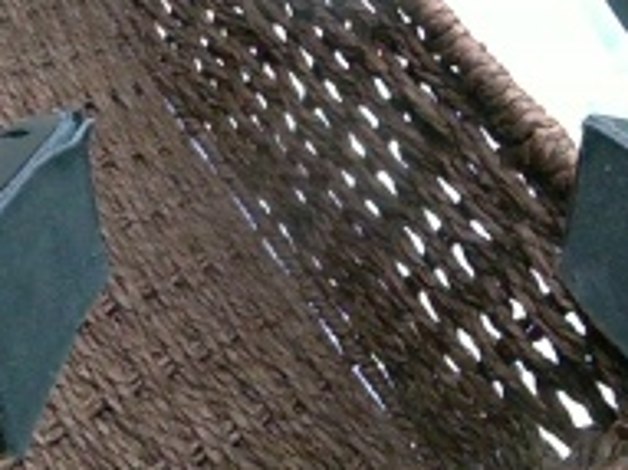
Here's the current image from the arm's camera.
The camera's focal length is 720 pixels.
In terms of distance to the camera, between point column 77, row 202 and point column 4, row 350 the larger belongs to point column 77, row 202.
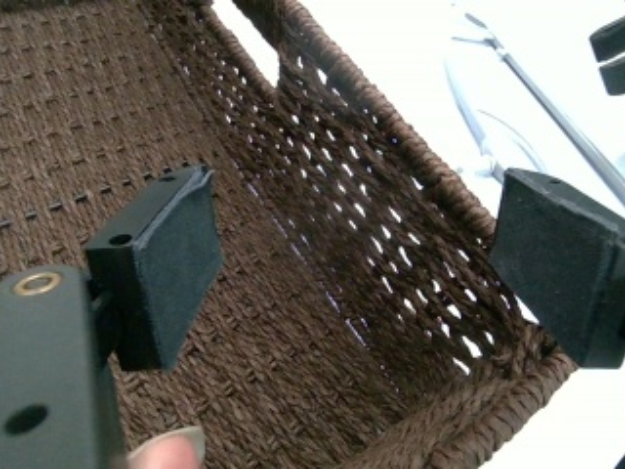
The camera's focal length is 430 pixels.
In terms of distance to the camera, between point column 491, row 335 and point column 125, row 270 the larger belongs to point column 491, row 335.
